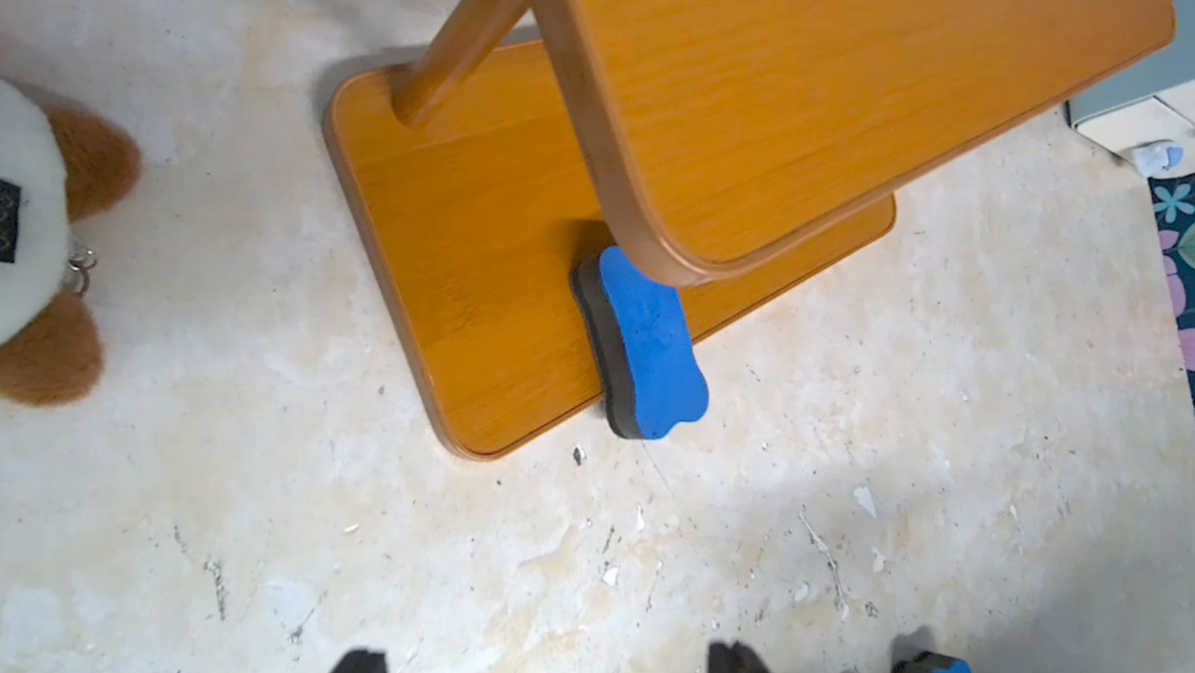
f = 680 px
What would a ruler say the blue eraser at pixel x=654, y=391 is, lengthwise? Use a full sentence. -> Tip to tip, the blue eraser at pixel x=654, y=391 measures about 7.0 centimeters.
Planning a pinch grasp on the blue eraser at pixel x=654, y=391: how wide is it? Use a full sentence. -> To fit around the blue eraser at pixel x=654, y=391, the fingers should spread 3.8 centimeters.
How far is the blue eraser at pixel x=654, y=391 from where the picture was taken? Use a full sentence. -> Along the camera's viewing axis, the blue eraser at pixel x=654, y=391 is 25.4 centimeters out.
